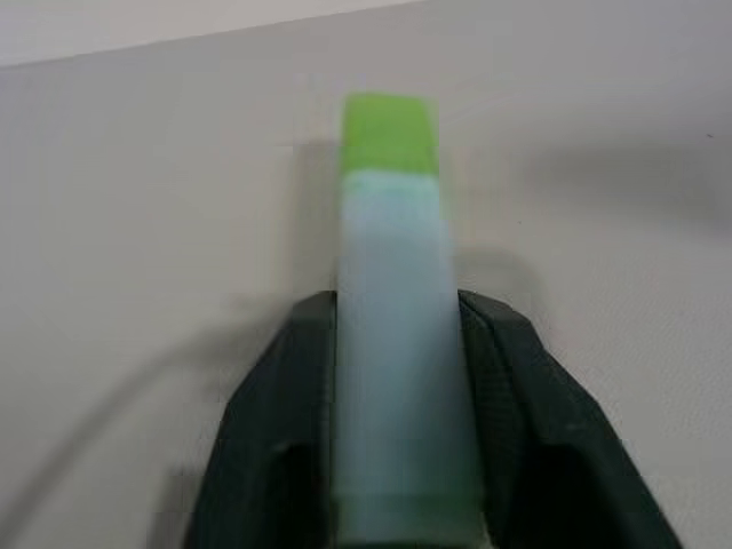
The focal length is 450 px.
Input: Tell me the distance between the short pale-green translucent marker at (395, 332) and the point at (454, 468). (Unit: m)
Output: 0.027 meters
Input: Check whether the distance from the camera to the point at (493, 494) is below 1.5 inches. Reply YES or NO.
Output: NO
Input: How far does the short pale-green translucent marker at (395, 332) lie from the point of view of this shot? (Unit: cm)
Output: 8.9 centimeters
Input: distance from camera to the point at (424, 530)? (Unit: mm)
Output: 69 millimeters
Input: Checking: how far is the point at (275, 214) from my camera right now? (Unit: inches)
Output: 5.0 inches
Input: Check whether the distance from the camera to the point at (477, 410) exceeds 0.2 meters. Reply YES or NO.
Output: NO
